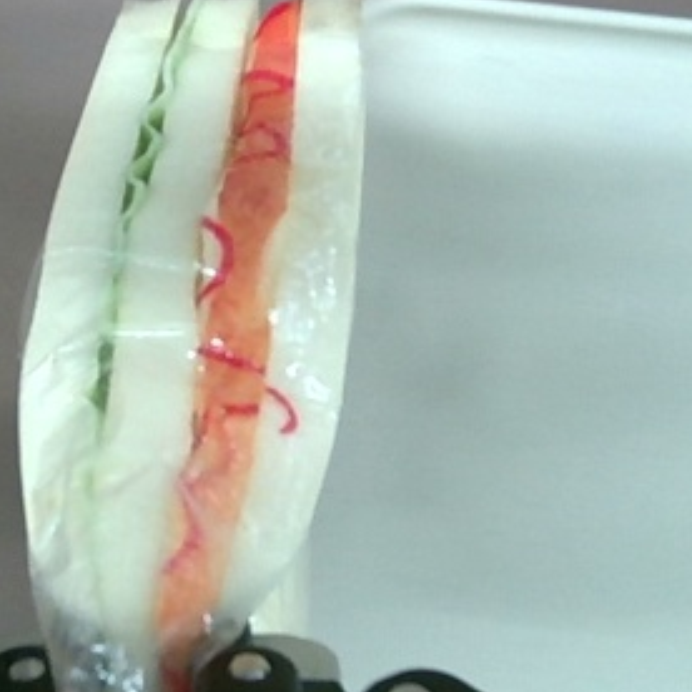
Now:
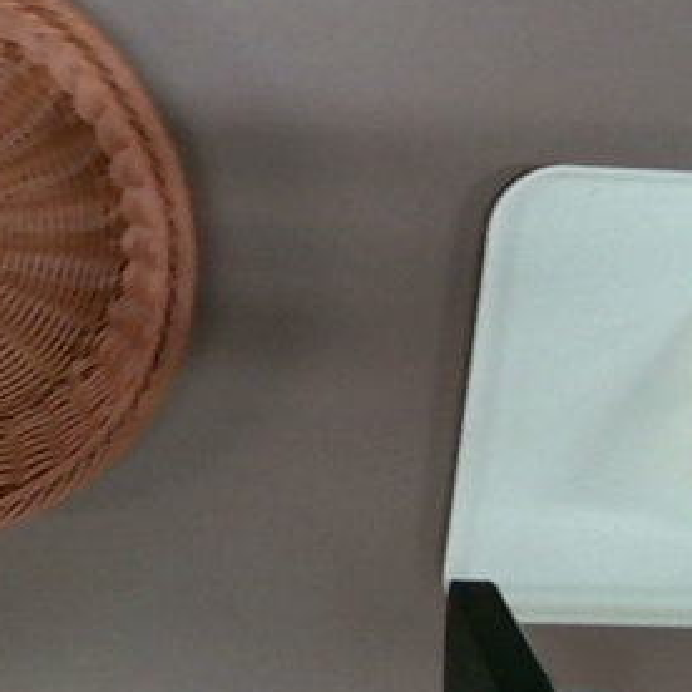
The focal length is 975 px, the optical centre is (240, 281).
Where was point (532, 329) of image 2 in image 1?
[363, 337]
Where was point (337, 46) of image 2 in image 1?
out of view
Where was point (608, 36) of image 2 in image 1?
out of view
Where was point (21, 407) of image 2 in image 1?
out of view
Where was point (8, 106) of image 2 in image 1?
out of view
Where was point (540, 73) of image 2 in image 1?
out of view
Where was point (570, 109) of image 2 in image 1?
out of view
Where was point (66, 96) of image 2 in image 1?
out of view
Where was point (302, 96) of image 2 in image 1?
out of view
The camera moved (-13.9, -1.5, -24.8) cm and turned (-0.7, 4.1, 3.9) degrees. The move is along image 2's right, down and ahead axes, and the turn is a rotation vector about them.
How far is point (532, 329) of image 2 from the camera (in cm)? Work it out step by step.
Match in image 1: (363, 337)
Lens distortion: small
Corrected for the turn = (363, 337) rotated by (0.7, -4.1, -3.9) degrees = (296, 319)
Disparity in x = 296 - 532 = -236 px
Pixels from centre = 296 - 240 = 56 px
Depth = (focal length * move right - pixels from centre * move ahead) / disparity = (975 * (-13.9) - 56 * (-24.8)) / (-236) = (-13552.5 - (-1388.8)) / (-236) = -12163.7 / (-236) = 51.5 cm
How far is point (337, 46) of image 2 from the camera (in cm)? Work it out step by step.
Match in image 1: out of view, so can't triangulate
Depth ≈ 47.0 cm
